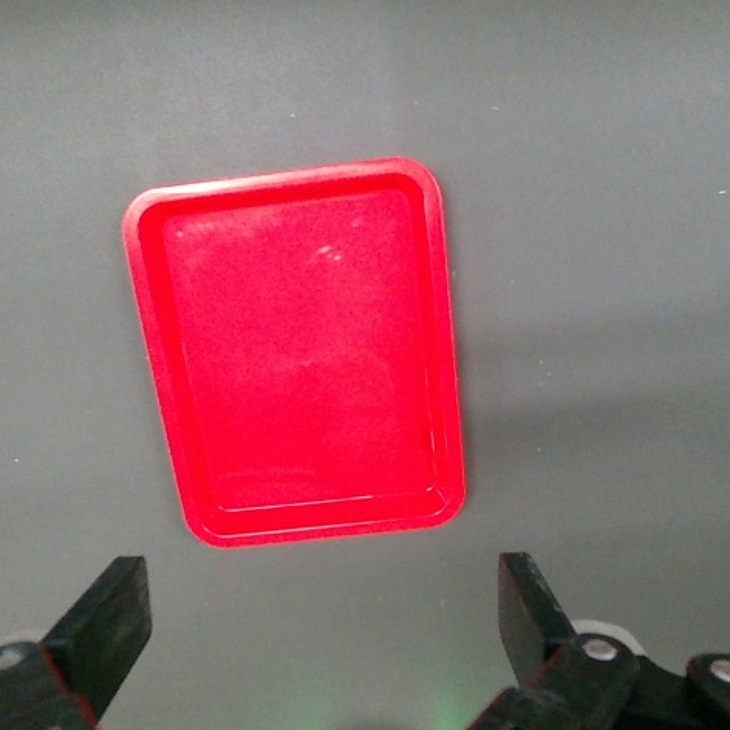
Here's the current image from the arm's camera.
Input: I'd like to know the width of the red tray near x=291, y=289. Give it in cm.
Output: 26.5cm
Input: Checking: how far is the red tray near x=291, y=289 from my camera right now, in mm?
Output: 534mm
